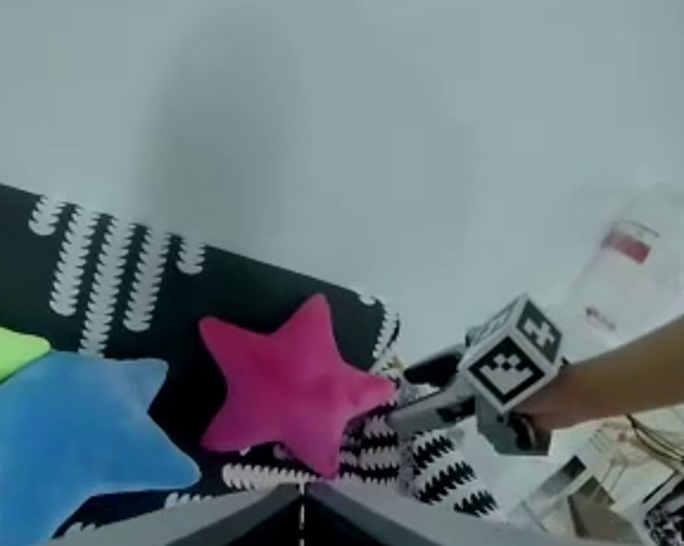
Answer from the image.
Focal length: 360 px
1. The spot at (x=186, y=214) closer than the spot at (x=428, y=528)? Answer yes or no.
no
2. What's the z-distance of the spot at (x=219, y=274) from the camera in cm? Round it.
65 cm
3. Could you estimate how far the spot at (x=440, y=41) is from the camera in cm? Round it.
65 cm
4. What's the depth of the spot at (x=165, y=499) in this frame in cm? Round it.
43 cm
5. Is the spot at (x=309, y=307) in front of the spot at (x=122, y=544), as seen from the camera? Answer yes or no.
no
